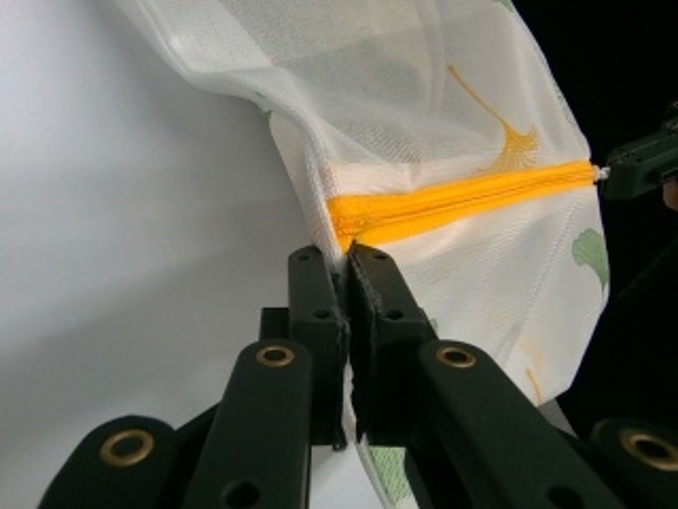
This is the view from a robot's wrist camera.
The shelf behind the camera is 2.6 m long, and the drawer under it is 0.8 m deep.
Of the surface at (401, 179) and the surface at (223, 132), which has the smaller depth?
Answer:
The surface at (401, 179).
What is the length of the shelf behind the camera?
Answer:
2.6 m
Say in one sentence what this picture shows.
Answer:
A black gripper is holding the edge of a white mesh bag with a zipper, while another black gripper or tool holds the far end of the zipper.
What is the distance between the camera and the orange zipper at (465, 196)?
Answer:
~17.7 cm.
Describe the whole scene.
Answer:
A black two-fingered gripper reaches in from the bottom and pinches a white mesh bag near one end of its orange zipper. The bag has green and yellow leaf-like prints, and a second black tool is at the zipper's other end on the right. A plain white surface fills the left side, and the upper right is dark.
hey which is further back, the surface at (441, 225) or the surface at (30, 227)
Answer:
The surface at (441, 225).
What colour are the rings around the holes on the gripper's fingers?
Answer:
Brass or gold
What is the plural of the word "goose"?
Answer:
Geese
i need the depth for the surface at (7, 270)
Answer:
~11.1 cm.
